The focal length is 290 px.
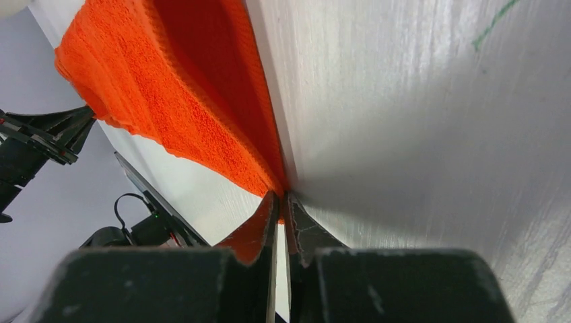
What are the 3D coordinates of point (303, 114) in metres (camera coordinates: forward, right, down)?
(0.111, 0.007, -0.018)

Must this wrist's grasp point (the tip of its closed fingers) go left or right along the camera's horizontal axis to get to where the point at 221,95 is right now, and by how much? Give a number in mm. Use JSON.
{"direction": "left", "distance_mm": 27}

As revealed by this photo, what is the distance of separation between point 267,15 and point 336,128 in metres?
0.045

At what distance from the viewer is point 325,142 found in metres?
0.110

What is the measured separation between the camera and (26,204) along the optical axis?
681mm

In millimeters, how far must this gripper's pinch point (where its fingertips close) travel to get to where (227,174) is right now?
46

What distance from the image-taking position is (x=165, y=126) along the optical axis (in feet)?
0.712

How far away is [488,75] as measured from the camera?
0.198 feet

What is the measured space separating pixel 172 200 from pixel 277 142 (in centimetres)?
36.6

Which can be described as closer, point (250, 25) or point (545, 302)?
point (545, 302)

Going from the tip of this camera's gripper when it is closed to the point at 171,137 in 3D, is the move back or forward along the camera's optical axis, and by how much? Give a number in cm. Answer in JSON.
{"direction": "forward", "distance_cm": 6.9}

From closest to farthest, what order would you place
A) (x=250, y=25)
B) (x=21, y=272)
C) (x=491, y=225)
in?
(x=491, y=225) < (x=250, y=25) < (x=21, y=272)

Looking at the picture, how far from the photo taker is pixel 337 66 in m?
0.088

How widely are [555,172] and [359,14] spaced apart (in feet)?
0.186

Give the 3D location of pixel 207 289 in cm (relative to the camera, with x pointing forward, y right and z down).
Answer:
(3.2, -0.8, 1.4)

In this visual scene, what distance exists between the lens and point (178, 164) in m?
0.297

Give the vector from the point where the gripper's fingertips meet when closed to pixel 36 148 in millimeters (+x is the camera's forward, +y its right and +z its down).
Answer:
(267, -356, -37)

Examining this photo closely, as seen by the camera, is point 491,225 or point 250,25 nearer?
point 491,225

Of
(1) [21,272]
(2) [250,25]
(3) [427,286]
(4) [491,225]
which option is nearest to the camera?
(3) [427,286]

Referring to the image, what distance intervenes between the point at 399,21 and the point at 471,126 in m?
0.030

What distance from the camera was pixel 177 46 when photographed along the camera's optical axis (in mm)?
126

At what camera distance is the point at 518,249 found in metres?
0.075

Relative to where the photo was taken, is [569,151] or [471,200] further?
[471,200]

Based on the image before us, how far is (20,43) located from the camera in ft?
1.919

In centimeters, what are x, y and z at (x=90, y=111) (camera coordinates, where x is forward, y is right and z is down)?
(45.9, -30.7, -8.1)
